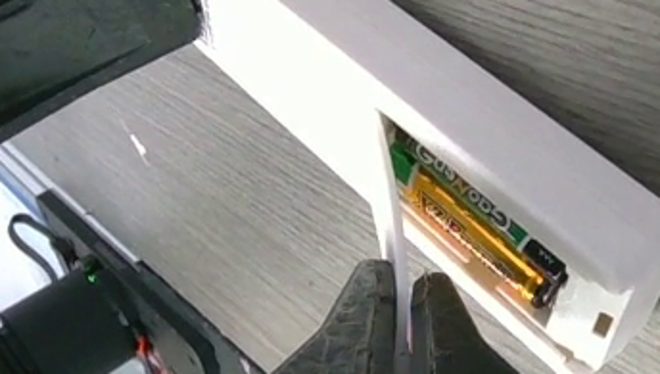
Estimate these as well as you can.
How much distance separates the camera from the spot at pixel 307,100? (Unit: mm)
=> 176 mm
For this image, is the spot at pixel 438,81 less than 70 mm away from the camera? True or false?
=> False
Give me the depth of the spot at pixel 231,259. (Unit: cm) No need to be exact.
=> 34 cm
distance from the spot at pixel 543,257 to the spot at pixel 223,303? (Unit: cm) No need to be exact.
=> 26 cm
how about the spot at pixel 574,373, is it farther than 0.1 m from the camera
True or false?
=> True
